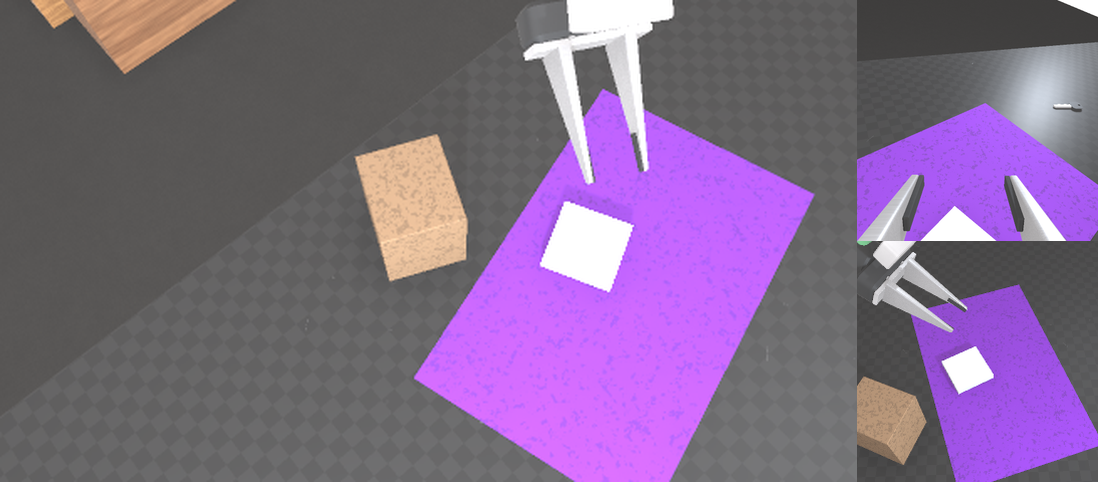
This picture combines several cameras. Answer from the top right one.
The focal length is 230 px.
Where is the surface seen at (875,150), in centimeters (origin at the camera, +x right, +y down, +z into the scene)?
(-11.7, 3.4, 26.1)

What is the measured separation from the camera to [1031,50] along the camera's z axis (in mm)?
560

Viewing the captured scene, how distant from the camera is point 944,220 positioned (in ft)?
0.654

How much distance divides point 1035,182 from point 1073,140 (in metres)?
0.104

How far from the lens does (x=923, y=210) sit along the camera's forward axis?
8.42 inches

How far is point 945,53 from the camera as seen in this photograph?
2492 mm

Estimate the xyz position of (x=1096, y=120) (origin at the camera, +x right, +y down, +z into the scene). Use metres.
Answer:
(0.186, 0.000, 0.372)

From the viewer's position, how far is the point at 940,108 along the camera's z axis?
338mm

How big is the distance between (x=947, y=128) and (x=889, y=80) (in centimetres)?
14.8

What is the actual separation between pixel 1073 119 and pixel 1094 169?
9.9 cm

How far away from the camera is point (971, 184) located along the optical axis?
0.244m

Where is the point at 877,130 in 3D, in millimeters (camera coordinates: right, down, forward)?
(-126, 12, 285)

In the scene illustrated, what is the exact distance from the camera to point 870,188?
8.75 inches

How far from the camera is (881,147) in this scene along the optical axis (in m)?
0.265

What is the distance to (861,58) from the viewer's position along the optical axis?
2.150 m
